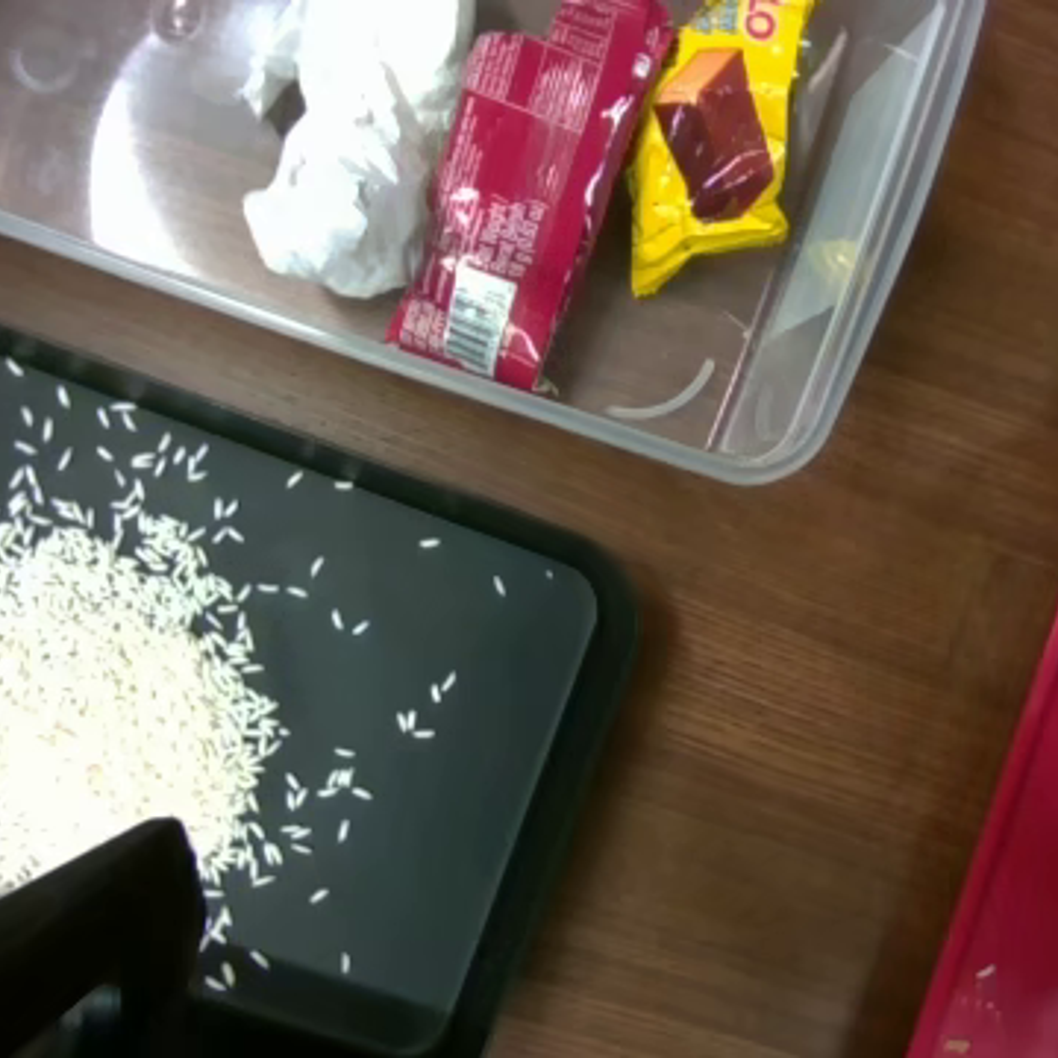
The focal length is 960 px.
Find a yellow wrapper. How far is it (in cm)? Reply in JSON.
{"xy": [715, 121], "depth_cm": 26.7}
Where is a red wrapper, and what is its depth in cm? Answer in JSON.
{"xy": [553, 89], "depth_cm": 25.7}
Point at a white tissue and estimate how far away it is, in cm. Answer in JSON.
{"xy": [368, 54], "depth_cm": 25.8}
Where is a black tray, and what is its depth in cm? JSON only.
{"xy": [442, 924], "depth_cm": 29.9}
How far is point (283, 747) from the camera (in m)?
0.293
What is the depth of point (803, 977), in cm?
31.4
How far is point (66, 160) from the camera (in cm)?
29.2
